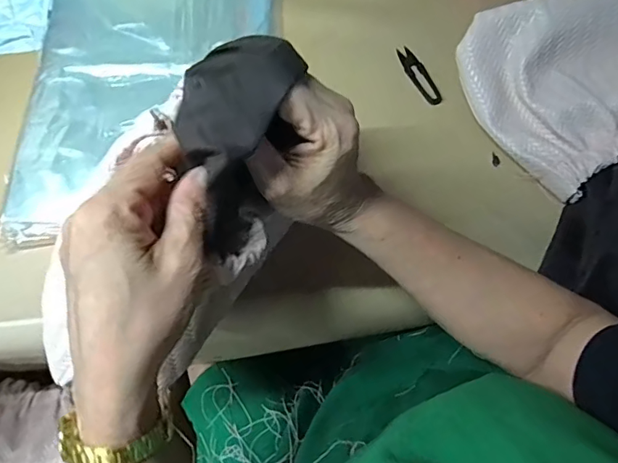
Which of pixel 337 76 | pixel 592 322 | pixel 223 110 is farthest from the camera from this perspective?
pixel 337 76

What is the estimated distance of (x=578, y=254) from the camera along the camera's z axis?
18.86 inches

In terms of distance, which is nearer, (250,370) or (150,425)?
(150,425)

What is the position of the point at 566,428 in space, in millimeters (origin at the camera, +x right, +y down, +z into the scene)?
(141, 107, 258)

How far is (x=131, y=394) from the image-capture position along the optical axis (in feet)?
0.761

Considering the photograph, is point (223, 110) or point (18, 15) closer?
point (223, 110)

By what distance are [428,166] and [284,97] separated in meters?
0.349

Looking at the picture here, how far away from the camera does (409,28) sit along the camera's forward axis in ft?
2.043

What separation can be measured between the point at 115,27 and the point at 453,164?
45.9cm

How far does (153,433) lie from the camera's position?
253 mm

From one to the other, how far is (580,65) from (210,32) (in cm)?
44.9

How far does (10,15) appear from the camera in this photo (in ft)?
2.161

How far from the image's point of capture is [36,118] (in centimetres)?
57.3

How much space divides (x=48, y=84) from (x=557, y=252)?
611mm

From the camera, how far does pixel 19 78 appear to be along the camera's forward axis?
62.4cm

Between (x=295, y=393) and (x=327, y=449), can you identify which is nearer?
(x=327, y=449)

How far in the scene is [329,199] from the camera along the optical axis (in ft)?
0.962

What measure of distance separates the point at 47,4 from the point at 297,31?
1.117 feet

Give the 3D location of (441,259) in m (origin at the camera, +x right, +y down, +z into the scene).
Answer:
(0.095, 0.019, 0.337)

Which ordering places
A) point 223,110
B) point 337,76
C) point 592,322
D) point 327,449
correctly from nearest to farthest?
point 223,110
point 592,322
point 327,449
point 337,76

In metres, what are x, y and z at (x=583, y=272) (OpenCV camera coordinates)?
(0.281, 0.042, 0.475)

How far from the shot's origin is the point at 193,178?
260 mm

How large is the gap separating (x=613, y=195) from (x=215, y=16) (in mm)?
520
